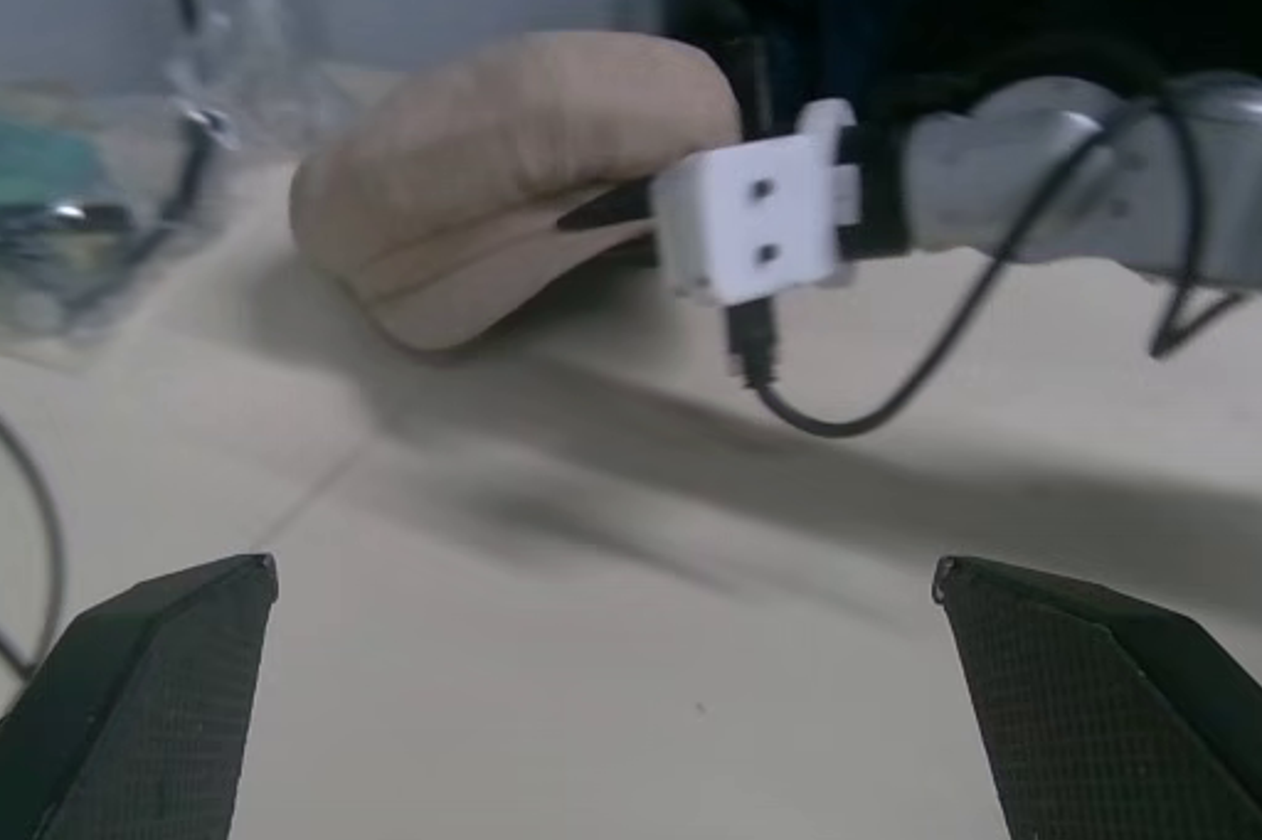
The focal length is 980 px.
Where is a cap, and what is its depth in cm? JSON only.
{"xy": [518, 158], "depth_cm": 40.9}
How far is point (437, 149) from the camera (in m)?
0.418
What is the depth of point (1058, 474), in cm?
39.2
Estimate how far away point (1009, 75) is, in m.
0.322
